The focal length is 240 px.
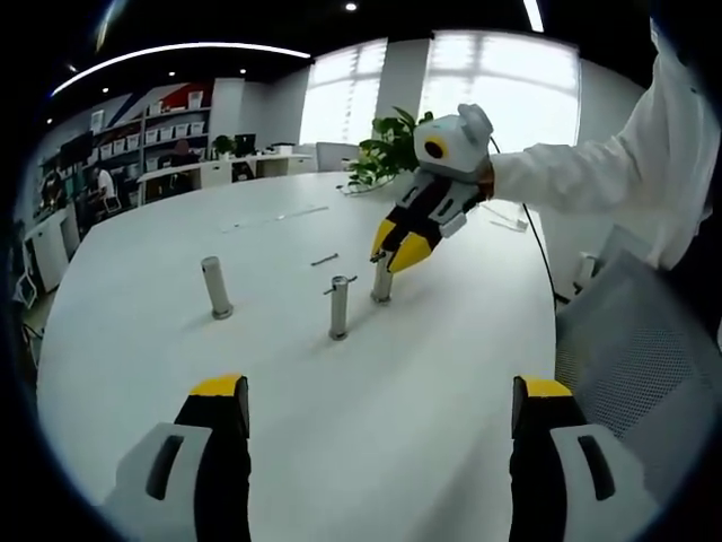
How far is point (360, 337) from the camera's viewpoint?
0.763 feet

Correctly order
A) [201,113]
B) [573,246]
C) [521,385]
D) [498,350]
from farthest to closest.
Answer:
[201,113], [573,246], [498,350], [521,385]

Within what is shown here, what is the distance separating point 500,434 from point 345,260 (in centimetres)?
30.9

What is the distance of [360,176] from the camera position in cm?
78.0

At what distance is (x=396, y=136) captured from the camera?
81.0cm

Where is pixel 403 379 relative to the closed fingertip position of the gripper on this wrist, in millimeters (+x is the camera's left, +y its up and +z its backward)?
(-19, -32, -78)

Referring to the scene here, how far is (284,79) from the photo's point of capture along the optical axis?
11.551 ft

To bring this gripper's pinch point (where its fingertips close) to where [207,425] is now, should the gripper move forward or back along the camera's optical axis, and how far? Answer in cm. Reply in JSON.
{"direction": "back", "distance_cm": 6.4}

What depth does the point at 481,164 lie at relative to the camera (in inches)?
8.52

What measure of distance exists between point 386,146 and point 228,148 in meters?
2.880

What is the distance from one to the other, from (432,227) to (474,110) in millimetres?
134

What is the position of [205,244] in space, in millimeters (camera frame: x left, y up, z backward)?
(313, 57, -353)

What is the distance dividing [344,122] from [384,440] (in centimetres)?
387.4

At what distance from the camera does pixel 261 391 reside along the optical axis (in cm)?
15.9

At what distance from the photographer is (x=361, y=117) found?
9.504 feet

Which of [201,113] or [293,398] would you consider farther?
[201,113]

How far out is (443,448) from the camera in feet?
0.452

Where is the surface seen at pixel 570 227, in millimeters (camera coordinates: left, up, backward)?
(-1914, 479, -1774)

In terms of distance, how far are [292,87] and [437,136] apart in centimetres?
519.4

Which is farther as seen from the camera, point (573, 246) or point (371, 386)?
point (573, 246)

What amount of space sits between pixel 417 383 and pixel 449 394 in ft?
0.099

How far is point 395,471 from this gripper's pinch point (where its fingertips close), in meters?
0.073

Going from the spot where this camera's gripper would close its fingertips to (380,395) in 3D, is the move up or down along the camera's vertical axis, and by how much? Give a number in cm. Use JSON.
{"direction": "down", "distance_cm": 3.8}

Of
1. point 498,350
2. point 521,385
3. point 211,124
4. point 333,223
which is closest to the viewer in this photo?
point 521,385

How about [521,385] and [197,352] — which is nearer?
[521,385]

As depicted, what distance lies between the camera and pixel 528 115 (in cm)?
163.6

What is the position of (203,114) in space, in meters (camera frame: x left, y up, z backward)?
(3.477, 3.227, -3.003)
